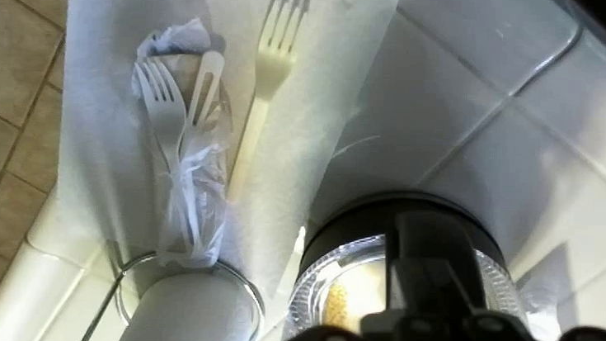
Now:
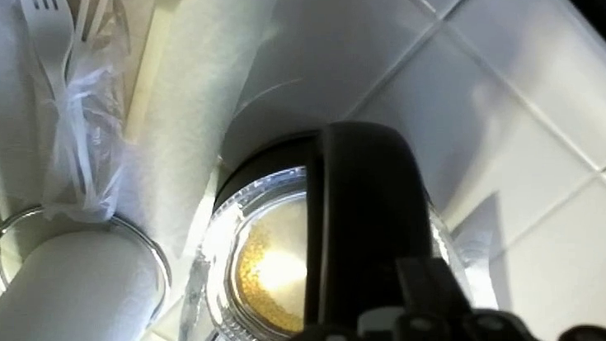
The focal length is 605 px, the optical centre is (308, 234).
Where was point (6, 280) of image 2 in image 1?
[127, 315]
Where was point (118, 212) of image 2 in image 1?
[220, 258]
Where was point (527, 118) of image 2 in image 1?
[595, 178]
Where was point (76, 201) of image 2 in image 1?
[185, 251]
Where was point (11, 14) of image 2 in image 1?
[136, 105]
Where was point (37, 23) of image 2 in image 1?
[156, 112]
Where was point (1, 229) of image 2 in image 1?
[122, 271]
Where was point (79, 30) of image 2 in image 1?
[191, 116]
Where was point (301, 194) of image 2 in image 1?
[381, 255]
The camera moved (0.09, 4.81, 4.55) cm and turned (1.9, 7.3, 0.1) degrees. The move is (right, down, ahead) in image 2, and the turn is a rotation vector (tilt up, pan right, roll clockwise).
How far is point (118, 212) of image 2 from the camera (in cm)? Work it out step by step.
In image 1: (220, 258)
Lens distortion: small
Corrected for the turn = (220, 258) rotated by (-1.9, -7.3, -0.1) degrees = (139, 279)
Shift in y = 279 − 212 = 67 px
Pixels from centre = 279 − 234 = 45 px
Depth = (focal length × move down − pixels from centre × move ahead) ÷ shift = (605 × 4.81 − 45 × 4.55) ÷ 67 = (2910.05 − 204.75) ÷ 67 = 2705.3 ÷ 67 = 40.4 cm
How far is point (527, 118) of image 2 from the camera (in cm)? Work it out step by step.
In image 1: (595, 178)
Lens distortion: small
Corrected for the turn = (595, 178) rotated by (-1.9, -7.3, -0.1) degrees = (505, 200)
Shift in y = 200 − 118 = 82 px
Pixels from centre = 200 − 234 = -34 px
Depth = (focal length × move down − pixels from centre × move ahead) ÷ shift = (605 × 4.81 − (-34) × 4.55) ÷ 82 = (2910.05 − (-154.7)) ÷ 82 = 3064.75 ÷ 82 = 37.4 cm
